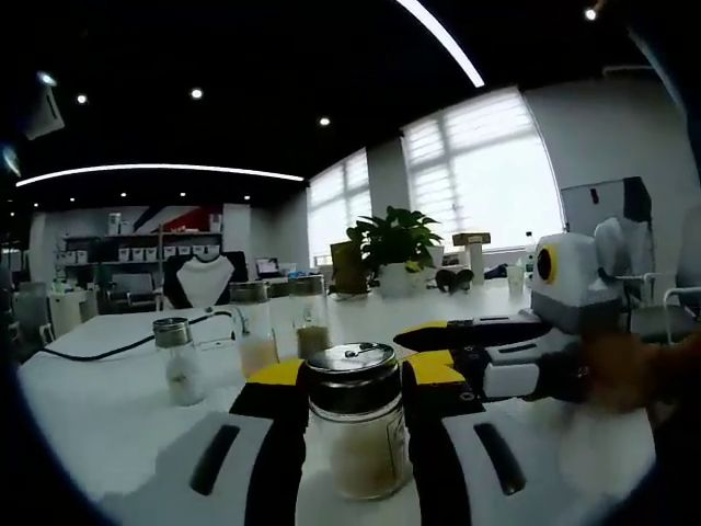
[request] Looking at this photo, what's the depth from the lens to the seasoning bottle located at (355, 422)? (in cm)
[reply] 8.2 centimetres
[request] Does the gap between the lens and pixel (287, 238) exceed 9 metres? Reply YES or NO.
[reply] NO
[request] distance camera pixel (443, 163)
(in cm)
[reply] 235.7 centimetres
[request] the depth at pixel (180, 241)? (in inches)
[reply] 147.2 inches
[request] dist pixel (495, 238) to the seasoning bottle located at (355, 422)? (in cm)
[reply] 237.5 centimetres
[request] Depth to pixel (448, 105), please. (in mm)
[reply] 2156 millimetres
